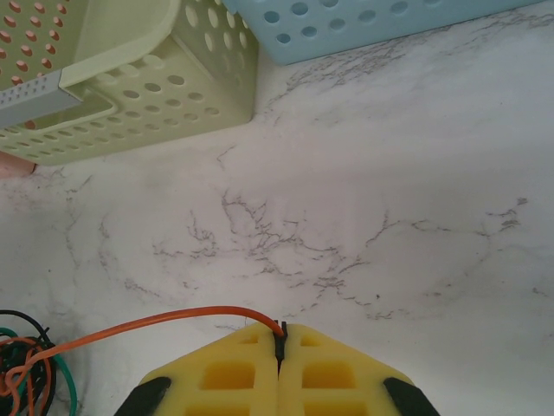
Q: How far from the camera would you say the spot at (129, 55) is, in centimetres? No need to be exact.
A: 14 cm.
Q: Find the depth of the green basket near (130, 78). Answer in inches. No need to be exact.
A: 6 in.
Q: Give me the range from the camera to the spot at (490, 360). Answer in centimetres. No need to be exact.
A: 13 cm.
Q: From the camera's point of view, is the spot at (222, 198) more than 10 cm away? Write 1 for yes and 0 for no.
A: 1
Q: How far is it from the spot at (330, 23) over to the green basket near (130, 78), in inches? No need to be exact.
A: 4 in.
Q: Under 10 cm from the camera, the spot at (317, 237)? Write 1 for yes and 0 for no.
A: 0
